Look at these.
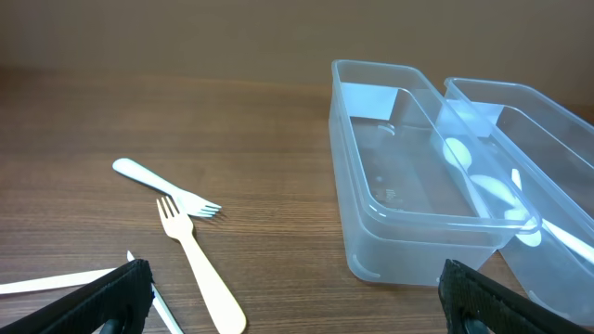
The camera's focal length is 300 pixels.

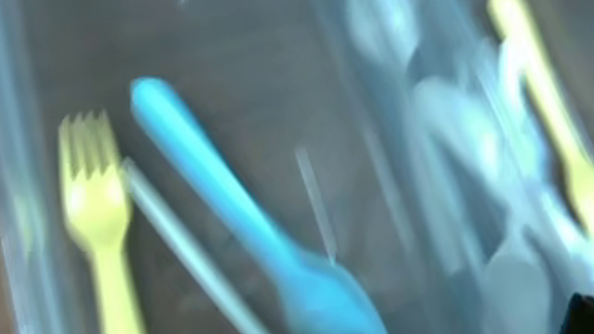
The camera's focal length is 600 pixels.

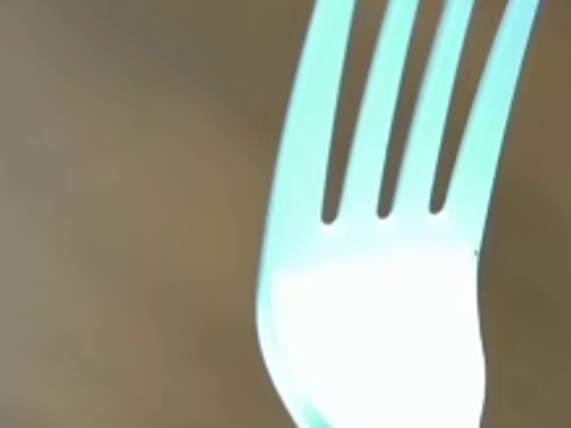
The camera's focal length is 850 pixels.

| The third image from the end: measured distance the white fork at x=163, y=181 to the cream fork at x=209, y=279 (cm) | 14.3 |
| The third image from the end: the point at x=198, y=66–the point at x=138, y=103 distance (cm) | 14.1 |
